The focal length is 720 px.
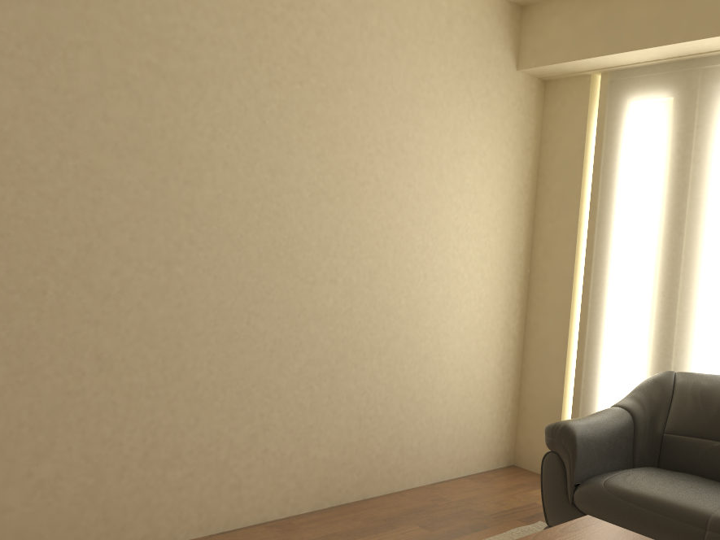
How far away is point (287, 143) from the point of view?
11.6 ft

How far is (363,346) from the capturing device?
395cm

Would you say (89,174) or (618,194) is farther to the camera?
(618,194)

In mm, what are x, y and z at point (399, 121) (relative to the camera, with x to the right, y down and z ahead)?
(216, -819, 3997)

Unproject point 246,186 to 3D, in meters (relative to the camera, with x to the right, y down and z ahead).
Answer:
(-0.53, -0.39, 3.42)

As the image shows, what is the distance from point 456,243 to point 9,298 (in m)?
2.51

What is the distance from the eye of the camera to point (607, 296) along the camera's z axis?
4365mm

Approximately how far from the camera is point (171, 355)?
3.23 meters

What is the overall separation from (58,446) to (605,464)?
8.18ft

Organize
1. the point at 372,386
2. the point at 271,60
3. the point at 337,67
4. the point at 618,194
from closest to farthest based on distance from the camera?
the point at 271,60 → the point at 337,67 → the point at 372,386 → the point at 618,194

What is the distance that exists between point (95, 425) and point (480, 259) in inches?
97.9

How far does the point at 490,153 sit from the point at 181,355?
2319 millimetres

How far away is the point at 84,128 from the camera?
293 cm

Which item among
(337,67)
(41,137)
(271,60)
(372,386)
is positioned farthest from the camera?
(372,386)

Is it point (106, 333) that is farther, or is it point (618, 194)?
point (618, 194)

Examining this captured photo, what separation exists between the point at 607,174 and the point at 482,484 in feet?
6.75

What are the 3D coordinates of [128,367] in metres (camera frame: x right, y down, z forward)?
(-0.99, 0.42, 3.11)

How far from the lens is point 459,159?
4324 mm

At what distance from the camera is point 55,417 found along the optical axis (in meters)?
2.93

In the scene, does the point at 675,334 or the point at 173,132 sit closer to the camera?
the point at 173,132

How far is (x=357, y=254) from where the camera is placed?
3876mm

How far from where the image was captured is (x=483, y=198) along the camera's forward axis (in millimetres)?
4491

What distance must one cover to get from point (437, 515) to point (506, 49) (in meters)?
2.83
